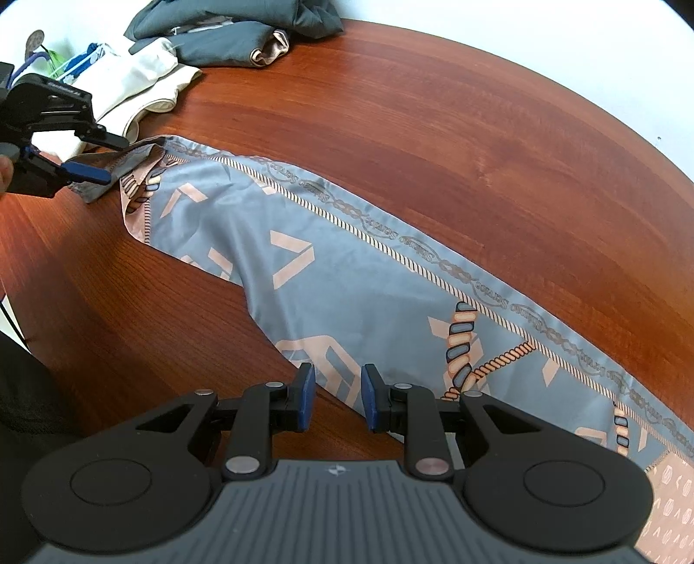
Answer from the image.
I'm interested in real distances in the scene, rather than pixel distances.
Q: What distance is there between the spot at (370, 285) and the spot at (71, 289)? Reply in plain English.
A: Roughly 27.7 cm.
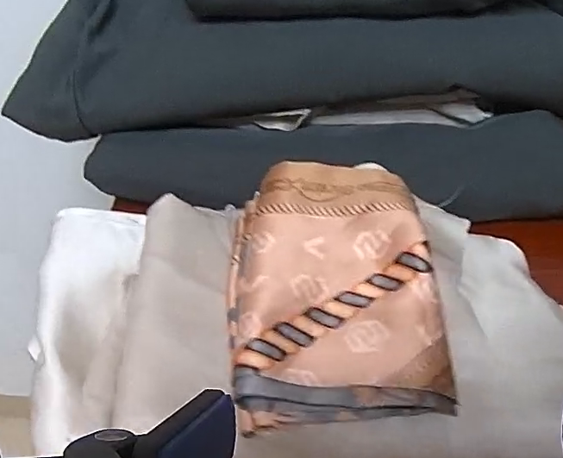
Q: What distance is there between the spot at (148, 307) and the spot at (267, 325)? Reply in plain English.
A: Roughly 6.6 cm.
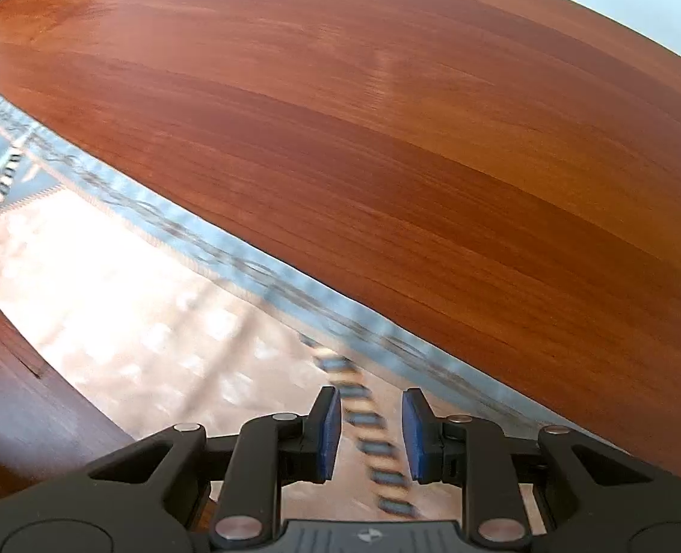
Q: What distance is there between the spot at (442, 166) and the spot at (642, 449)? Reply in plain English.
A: Roughly 22.5 cm.
